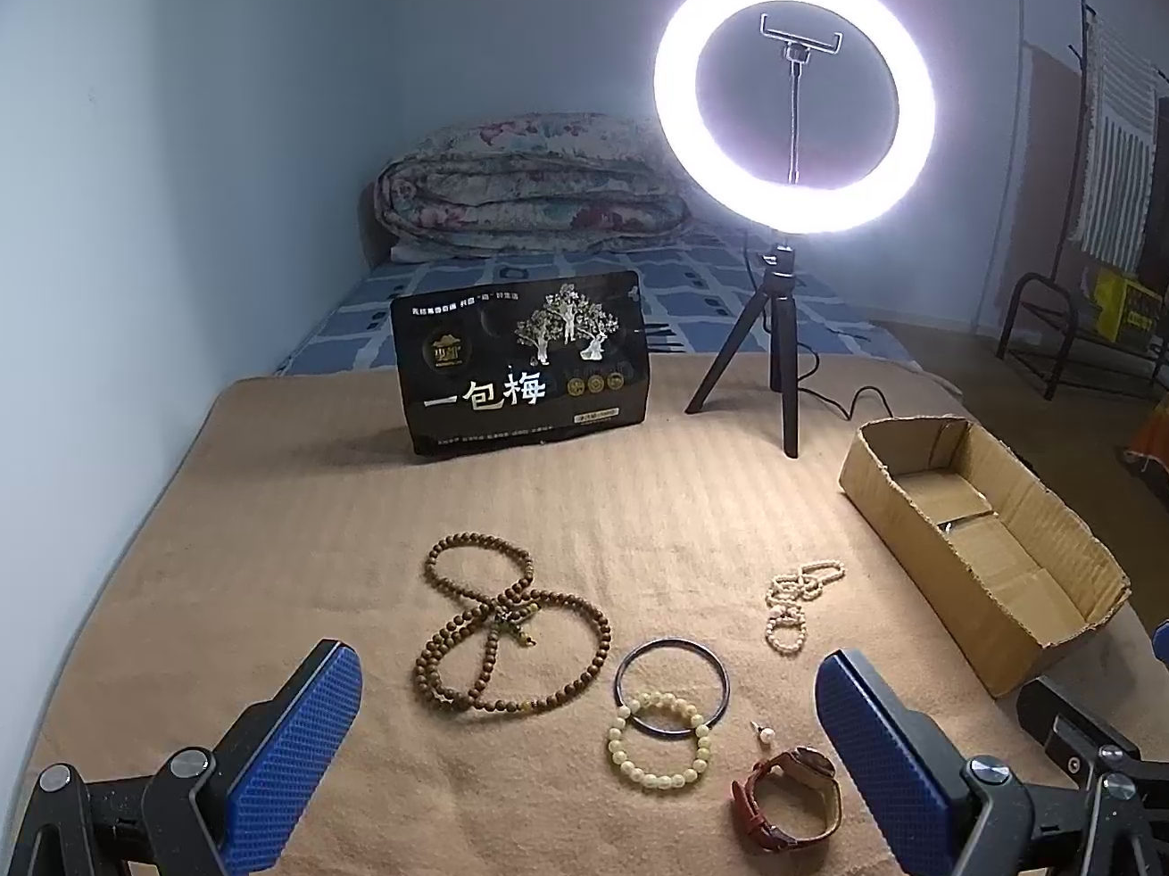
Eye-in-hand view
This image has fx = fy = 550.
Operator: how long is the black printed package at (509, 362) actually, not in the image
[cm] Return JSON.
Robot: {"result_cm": 23.4}
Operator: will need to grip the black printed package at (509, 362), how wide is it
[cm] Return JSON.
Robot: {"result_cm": 15.5}
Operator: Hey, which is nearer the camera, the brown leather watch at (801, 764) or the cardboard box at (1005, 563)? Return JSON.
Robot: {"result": "brown leather watch"}
